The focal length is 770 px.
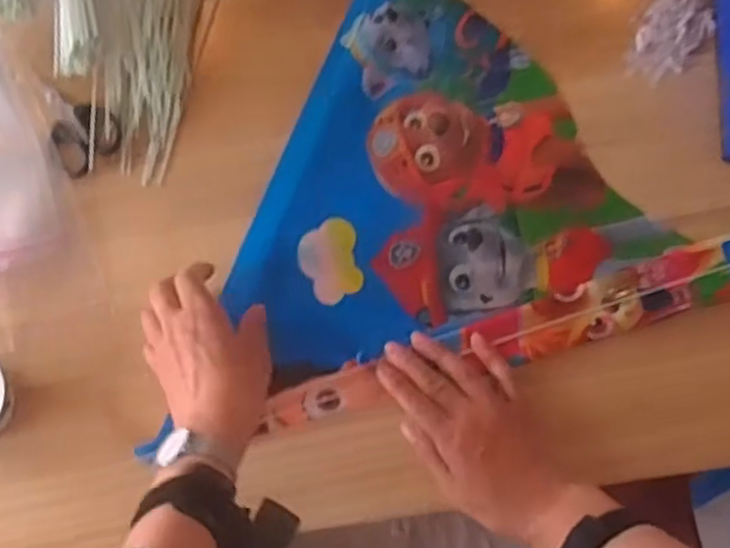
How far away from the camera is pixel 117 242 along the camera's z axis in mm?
666

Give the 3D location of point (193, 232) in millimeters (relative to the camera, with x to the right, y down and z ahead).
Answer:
(-144, -29, 663)

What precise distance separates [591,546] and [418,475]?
0.143 meters

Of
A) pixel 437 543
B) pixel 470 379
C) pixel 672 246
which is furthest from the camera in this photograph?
pixel 437 543

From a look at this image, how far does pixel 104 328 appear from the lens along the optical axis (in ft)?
2.107

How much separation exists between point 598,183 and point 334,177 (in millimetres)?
221

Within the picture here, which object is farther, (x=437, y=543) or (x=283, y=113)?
(x=437, y=543)

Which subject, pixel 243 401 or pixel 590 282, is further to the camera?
pixel 590 282

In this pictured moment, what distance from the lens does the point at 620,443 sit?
0.595m

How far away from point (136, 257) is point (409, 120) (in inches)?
10.23

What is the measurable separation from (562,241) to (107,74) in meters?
0.412

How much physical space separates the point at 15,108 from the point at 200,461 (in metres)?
0.373

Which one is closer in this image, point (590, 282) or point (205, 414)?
point (205, 414)

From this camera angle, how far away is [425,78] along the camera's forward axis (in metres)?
0.711

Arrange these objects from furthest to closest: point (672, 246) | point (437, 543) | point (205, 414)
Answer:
1. point (437, 543)
2. point (672, 246)
3. point (205, 414)

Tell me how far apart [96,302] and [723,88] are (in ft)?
1.844

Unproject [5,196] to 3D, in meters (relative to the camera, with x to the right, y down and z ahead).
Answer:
(-0.305, -0.060, 0.676)

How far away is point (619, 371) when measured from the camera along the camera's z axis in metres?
0.622

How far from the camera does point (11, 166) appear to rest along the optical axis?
67.9 centimetres

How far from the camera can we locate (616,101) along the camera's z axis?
71.9 cm

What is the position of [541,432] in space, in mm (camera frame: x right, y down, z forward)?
(136, 124, 581)

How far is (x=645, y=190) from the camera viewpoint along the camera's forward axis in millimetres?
717

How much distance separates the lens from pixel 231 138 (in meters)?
0.687
